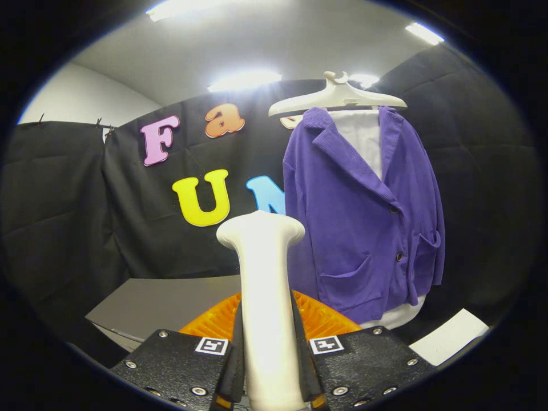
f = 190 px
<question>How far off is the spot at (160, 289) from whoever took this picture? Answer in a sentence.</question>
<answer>The distance between the lens and the spot at (160, 289) is 397 mm.</answer>
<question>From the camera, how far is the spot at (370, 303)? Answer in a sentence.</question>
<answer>The range from the camera to the spot at (370, 303) is 338 mm.</answer>
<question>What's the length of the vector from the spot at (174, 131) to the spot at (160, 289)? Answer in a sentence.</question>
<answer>The direct distance between the spot at (174, 131) and the spot at (160, 289) works out to 944 mm.</answer>
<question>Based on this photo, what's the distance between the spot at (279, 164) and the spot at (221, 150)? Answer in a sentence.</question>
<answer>The spot at (279, 164) and the spot at (221, 150) are 329 mm apart.</answer>
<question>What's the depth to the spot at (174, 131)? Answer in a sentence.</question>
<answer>The camera sees the spot at (174, 131) at a depth of 894 mm.</answer>
